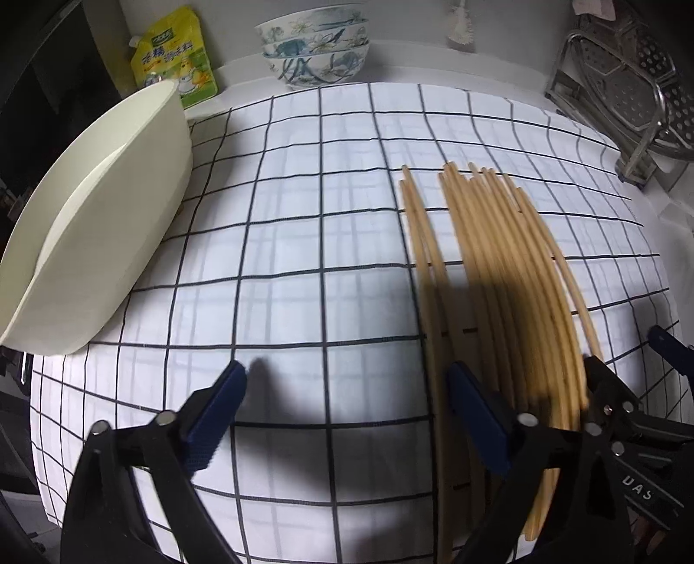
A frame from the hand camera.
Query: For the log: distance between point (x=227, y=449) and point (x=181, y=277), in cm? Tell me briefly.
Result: Approximately 10.6 centimetres.
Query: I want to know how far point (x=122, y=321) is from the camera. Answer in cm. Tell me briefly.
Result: Roughly 13.4 centimetres.
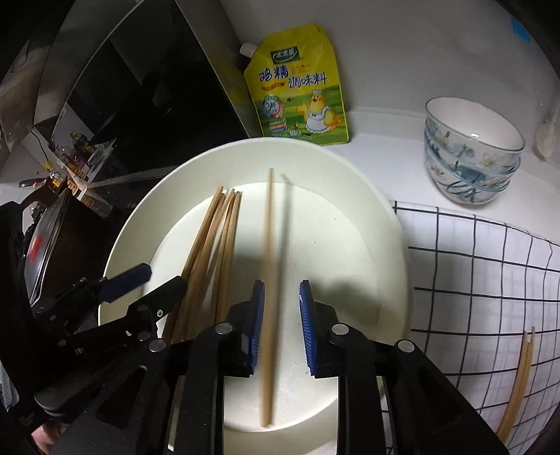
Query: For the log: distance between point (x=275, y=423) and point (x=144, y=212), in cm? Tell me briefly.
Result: Approximately 26.0 centimetres.
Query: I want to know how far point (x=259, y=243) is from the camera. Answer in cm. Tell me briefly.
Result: Roughly 21.0 centimetres.
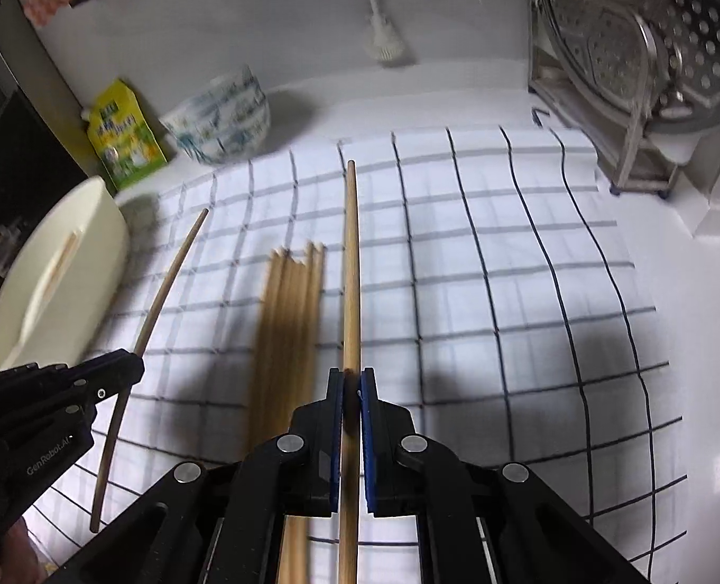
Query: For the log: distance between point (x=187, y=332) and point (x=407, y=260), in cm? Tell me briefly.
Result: Approximately 17.5 centimetres.
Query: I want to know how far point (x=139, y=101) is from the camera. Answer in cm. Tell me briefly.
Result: Roughly 34.5 centimetres.
